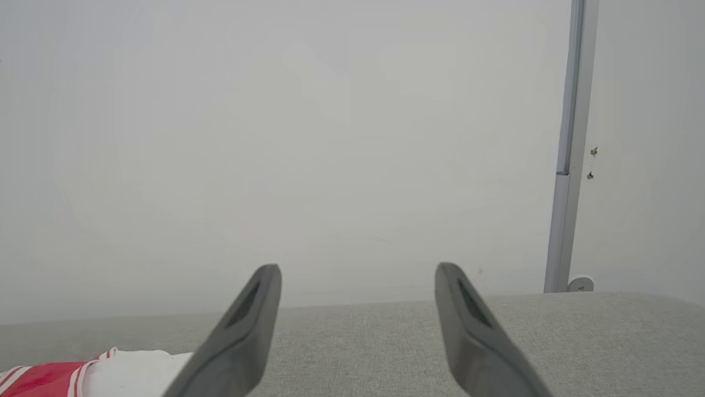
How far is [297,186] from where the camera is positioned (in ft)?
1.861

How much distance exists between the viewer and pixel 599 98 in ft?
1.883

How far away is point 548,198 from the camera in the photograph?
0.566m

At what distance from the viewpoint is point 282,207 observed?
22.75 inches

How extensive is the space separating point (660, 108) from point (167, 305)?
2.745ft

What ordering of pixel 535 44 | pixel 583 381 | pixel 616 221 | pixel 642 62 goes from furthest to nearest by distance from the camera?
pixel 616 221
pixel 642 62
pixel 535 44
pixel 583 381

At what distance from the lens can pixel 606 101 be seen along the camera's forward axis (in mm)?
574

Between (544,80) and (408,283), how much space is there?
35.0 cm

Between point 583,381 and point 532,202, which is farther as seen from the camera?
point 532,202

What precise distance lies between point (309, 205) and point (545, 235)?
0.360 metres

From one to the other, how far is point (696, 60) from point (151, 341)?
820 mm

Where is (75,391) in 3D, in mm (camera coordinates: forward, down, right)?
(295, 155, -223)

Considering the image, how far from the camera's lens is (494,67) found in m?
0.512

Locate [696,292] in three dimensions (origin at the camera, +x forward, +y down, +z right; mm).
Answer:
(657, 165, 605)

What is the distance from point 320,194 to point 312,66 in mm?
179

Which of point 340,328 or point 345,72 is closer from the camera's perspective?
point 340,328

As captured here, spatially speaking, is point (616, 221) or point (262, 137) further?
point (616, 221)

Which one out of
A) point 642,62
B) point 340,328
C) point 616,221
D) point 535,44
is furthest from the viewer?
point 616,221

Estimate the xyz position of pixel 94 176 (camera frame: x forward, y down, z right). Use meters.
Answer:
(0.569, -0.032, -0.390)

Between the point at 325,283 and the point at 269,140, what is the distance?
0.240 meters

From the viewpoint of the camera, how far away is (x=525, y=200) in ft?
1.856

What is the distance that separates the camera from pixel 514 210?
570 mm

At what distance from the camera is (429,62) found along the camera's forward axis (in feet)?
1.681
